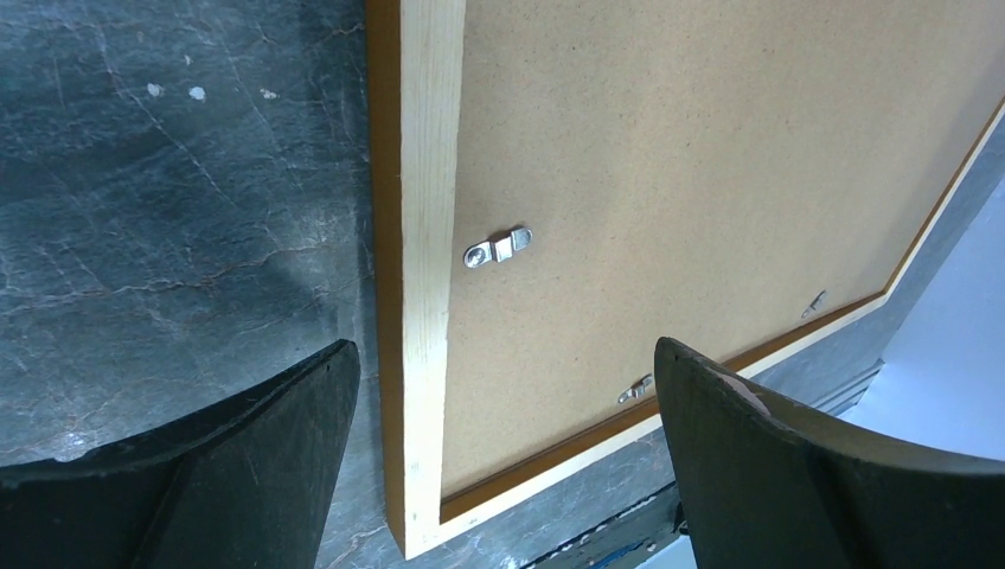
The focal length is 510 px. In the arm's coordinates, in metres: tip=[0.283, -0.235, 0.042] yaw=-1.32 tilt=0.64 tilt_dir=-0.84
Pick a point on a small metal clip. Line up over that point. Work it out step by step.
Small metal clip: at (497, 249)
Going straight down, the gripper lands at: (463, 309)
Error right in the picture ≈ 0.012 m
Error up in the picture ≈ 0.020 m
Picture right, in the arm's axes = (cos(yaw), sin(yaw)) = (cos(-1.32), sin(-1.32)) = (0.248, -0.969)
Picture up, in the arm's axes = (-sin(yaw), cos(yaw)) = (0.969, 0.248)
Move = error right × picture right + error up × picture up = 0.012 × (0.248, -0.969) + 0.020 × (0.969, 0.248) = (0.022, -0.007) m
New position = tip + move = (0.283, -0.235) + (0.022, -0.007) = (0.305, -0.242) m
Distance to move = √(0.022² + (-0.007)²) = 0.023 m
Already lined up (within 0.02 m)? 0.023 ≥ 0.02, so no
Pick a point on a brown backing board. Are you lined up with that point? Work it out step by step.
Brown backing board: at (721, 166)
Going straight down, the gripper lands at: (463, 309)
Error right in the picture ≈ 0.120 m
Error up in the picture ≈ 0.022 m
Picture right, in the arm's axes = (cos(yaw), sin(yaw)) = (cos(-1.32), sin(-1.32)) = (0.248, -0.969)
Picture up, in the arm's axes = (-sin(yaw), cos(yaw)) = (0.969, 0.248)
Move = error right × picture right + error up × picture up = 0.120 × (0.248, -0.969) + 0.022 × (0.969, 0.248) = (0.051, -0.111) m
New position = tip + move = (0.283, -0.235) + (0.051, -0.111) = (0.334, -0.346) m
Distance to move = √(0.051² + (-0.111)²) = 0.122 m
Lined up (within 0.02 m)? 0.122 ≥ 0.02, so no
